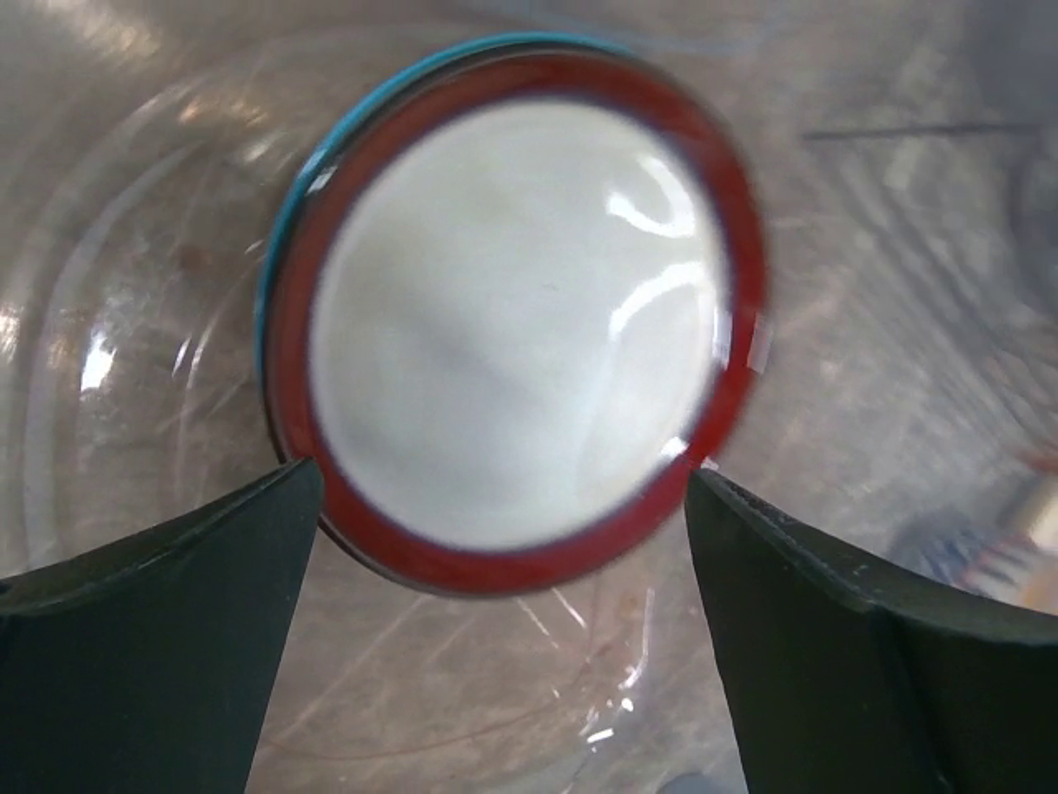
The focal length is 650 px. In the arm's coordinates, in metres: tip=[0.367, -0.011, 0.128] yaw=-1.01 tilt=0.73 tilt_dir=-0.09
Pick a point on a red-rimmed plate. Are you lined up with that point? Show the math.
Red-rimmed plate: pixel (513, 290)
Spot straight below the gripper: (371, 365)
Gap right in the image ≈ 0.049 m
Gap up in the image ≈ 0.028 m
Image right, in the arm's axes = (cos(yaw), sin(yaw)) = (cos(-1.01), sin(-1.01)) = (0.532, -0.847)
Image up, in the arm's axes = (-sin(yaw), cos(yaw)) = (0.847, 0.532)
Move = gap right × image right + gap up × image up = 0.049 × (0.532, -0.847) + 0.028 × (0.847, 0.532) = (0.050, -0.027) m
New position = tip + move = (0.367, -0.011) + (0.050, -0.027) = (0.417, -0.038) m
Distance to move = √(0.050² + (-0.027)²) = 0.057 m
Lined up (within 0.02 m)? 0.057 ≥ 0.02, so no
